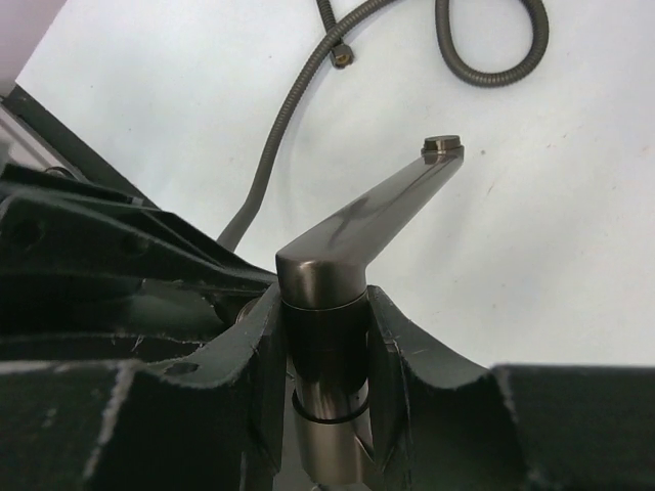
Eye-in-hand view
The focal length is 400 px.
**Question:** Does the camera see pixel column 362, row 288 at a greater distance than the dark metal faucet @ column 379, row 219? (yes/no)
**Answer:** no

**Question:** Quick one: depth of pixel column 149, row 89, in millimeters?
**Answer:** 490

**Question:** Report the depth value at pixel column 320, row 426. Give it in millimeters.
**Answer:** 126

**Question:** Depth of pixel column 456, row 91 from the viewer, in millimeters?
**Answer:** 392

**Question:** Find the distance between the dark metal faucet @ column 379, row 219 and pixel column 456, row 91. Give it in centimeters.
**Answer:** 29.8

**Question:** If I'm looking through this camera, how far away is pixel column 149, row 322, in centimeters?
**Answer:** 14.9

